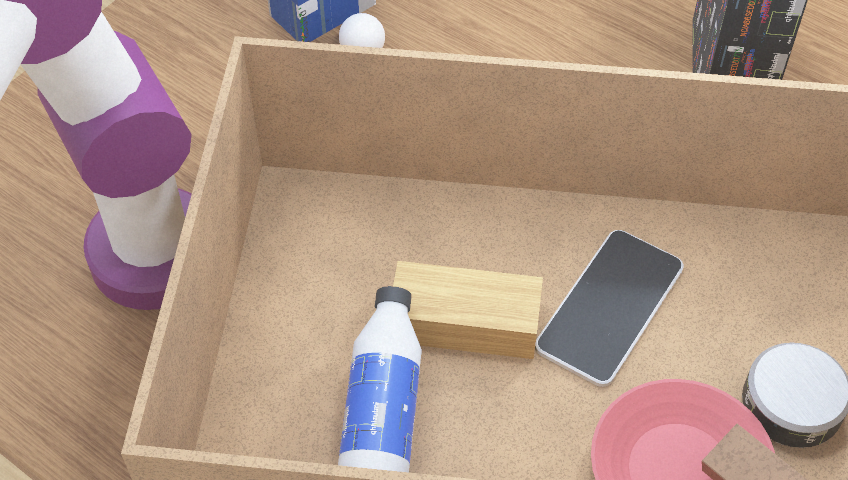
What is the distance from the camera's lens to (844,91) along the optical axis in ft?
3.57

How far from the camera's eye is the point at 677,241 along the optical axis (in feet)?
3.95

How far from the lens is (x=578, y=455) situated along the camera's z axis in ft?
3.54

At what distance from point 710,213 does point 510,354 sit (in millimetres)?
248

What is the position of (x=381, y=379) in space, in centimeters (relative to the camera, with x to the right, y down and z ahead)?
(-3.4, 11.1, 103.8)

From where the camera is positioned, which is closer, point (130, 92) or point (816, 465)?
point (130, 92)

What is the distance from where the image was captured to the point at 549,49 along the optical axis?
1351 millimetres

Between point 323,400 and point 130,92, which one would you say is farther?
point 323,400

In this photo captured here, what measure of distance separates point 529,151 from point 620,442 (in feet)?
0.93

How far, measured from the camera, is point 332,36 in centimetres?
136.3

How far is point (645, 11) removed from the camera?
1383mm

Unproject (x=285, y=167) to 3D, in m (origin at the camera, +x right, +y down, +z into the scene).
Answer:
(-0.133, -0.070, 1.257)

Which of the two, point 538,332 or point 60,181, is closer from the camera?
point 538,332

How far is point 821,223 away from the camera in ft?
3.99

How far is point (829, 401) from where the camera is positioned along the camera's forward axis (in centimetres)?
106.7

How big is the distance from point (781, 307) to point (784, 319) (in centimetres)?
1.3

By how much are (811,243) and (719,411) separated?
0.21 meters
